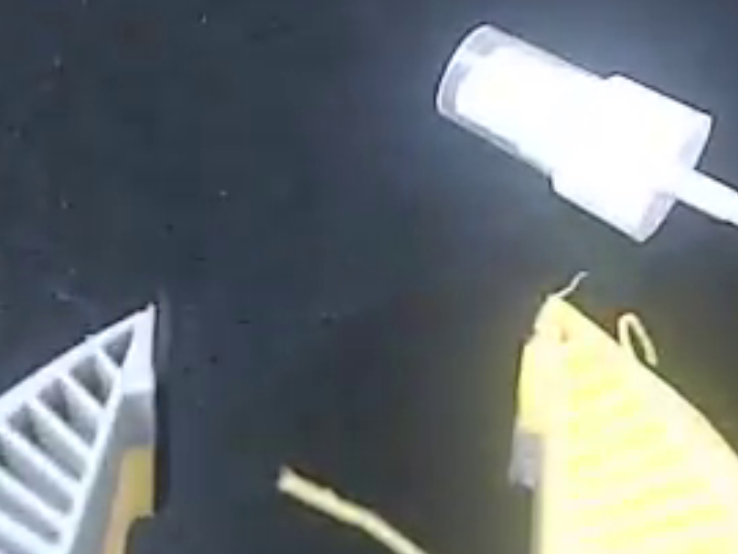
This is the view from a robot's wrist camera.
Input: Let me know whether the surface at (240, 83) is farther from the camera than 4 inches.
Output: Yes.
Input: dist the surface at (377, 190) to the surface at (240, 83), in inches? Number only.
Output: 1.3
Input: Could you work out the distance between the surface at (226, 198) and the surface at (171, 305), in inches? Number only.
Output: 0.9
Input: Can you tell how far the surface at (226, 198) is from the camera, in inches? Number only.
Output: 8.3
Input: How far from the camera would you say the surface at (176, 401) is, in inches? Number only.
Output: 7.7
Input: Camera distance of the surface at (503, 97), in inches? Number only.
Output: 8.5
